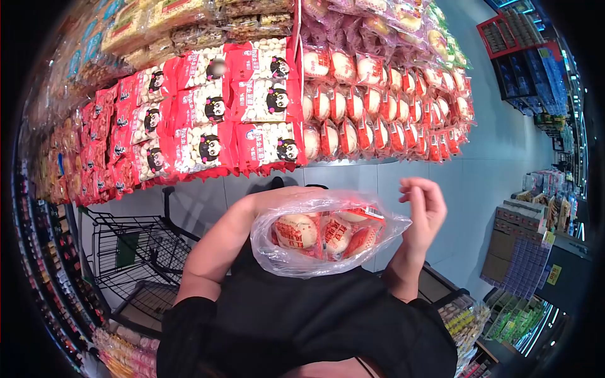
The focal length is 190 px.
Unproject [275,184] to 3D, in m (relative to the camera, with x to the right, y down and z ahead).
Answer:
(-0.234, -0.022, 1.421)

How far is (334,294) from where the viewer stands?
23.5cm

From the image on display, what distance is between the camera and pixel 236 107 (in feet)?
0.837

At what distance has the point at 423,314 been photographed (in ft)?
0.696

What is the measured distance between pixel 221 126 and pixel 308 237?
21.4 centimetres

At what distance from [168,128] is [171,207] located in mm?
1380

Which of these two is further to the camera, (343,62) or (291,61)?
(343,62)

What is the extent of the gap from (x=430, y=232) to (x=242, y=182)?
4.486 ft

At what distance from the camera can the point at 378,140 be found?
386mm

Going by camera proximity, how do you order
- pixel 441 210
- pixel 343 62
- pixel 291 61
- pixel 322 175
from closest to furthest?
pixel 441 210, pixel 291 61, pixel 343 62, pixel 322 175

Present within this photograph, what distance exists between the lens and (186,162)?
25.5 cm

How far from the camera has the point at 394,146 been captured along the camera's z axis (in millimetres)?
394

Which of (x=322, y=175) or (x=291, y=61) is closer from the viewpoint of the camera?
(x=291, y=61)

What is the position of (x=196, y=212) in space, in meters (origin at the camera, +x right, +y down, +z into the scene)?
(-0.904, 0.203, 1.376)

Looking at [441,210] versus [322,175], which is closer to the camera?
[441,210]

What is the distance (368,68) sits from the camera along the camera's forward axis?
321 millimetres

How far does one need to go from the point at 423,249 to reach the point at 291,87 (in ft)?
1.117

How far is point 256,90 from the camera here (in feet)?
0.862

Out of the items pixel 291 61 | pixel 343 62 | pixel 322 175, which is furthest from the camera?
pixel 322 175

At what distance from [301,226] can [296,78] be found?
233mm

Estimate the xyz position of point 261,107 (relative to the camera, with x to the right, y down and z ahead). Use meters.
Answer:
(-0.070, -0.120, 0.269)

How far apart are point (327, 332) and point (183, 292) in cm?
26.2

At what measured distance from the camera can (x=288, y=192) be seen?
31.3cm
